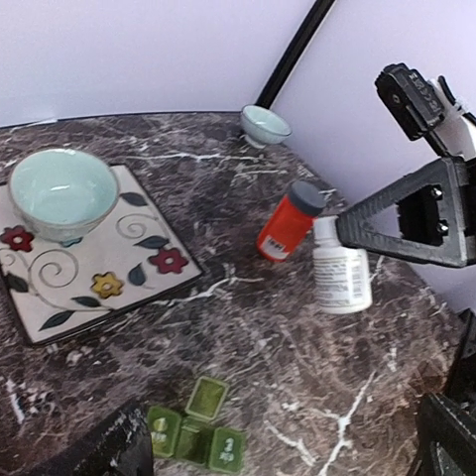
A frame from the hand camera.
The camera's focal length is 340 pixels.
Operator: The white bottle at pixel <342, 277> left of gripper? Return JSON.
Robot: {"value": false}
Operator: Measured from the camera's view, what's the offset of the small bowl at pixel <62, 188> from the white bottle at pixel <342, 277> in left/right, up/down and forward/back? In mm, please. No need to be exact. Positive means right and up and forward. Return JSON.
Robot: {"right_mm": -276, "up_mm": 78, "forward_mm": 118}
